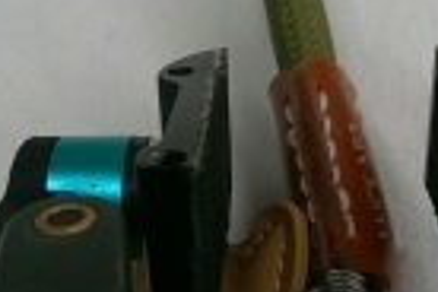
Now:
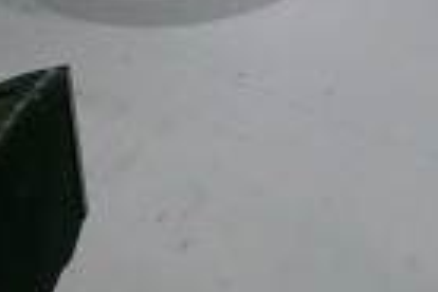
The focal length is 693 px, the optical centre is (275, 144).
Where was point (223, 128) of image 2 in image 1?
out of view
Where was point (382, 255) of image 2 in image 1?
out of view
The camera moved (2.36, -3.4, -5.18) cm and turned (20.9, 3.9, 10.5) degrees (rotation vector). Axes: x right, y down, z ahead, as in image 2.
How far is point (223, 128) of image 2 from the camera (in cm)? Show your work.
Same point in image 1: out of view, so can't triangulate
Depth: about 25.6 cm
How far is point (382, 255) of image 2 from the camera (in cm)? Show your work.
Same point in image 1: out of view, so can't triangulate
Depth: about 21.1 cm
